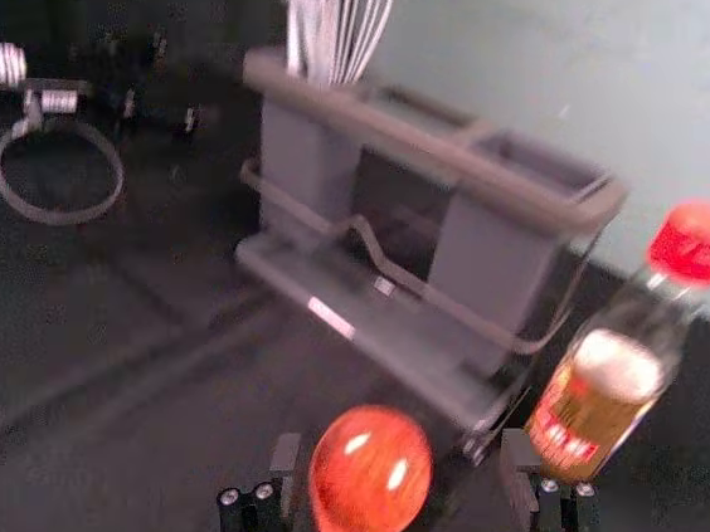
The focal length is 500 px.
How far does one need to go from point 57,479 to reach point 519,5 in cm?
77.5

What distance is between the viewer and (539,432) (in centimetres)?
27.4

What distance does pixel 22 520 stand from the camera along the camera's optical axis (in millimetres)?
237

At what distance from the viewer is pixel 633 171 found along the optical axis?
697 mm

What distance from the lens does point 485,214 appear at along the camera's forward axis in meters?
0.248

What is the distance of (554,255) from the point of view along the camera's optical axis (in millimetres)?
247

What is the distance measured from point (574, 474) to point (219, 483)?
0.634 feet

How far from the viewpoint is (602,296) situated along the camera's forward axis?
0.443 metres

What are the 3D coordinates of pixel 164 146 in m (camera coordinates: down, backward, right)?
(-0.128, -0.532, -0.203)

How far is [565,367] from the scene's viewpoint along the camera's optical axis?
9.95 inches

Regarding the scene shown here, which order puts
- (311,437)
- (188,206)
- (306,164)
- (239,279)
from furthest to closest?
(188,206) > (239,279) > (306,164) > (311,437)

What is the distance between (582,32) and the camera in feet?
2.199

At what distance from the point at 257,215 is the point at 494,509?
1.004 feet

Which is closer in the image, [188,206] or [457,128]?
[457,128]

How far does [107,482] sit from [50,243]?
21.4 centimetres

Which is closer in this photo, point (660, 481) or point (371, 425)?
point (371, 425)

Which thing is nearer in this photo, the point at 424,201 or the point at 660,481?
the point at 660,481

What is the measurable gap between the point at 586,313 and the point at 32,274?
43.5 centimetres

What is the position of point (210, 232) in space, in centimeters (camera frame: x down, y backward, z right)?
(-2.9, -42.5, -12.3)

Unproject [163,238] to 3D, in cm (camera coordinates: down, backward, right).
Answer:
(-2.3, -41.0, -15.7)

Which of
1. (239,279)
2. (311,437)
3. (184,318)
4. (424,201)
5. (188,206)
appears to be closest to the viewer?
(311,437)

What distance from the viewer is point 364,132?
10.57 inches

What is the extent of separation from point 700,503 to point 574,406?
0.415 feet
